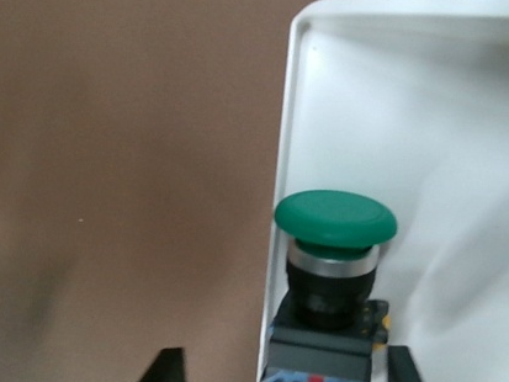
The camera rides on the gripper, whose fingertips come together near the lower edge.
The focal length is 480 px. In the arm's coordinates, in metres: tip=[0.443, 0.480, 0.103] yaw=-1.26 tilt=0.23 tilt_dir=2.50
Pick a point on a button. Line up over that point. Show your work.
Button: at (332, 309)
Spot straight below the gripper: (284, 365)
Gap right in the picture ≈ 0.017 m
Gap up in the picture ≈ 0.023 m
Picture right, in the arm's axes = (cos(yaw), sin(yaw)) = (cos(-1.26), sin(-1.26)) = (0.306, -0.952)
Picture up, in the arm's axes = (-sin(yaw), cos(yaw)) = (0.952, 0.306)
Move = gap right · picture right + gap up · picture up = 0.017 · (0.306, -0.952) + 0.023 · (0.952, 0.306) = (0.027, -0.009) m
Goal = tip + move = (0.443, 0.480) + (0.027, -0.009) = (0.470, 0.471) m
Distance to move = √(0.027² + (-0.009)²) = 0.028 m
Lined up before the move (within 0.02 m)? 0.028 ≥ 0.02, so no
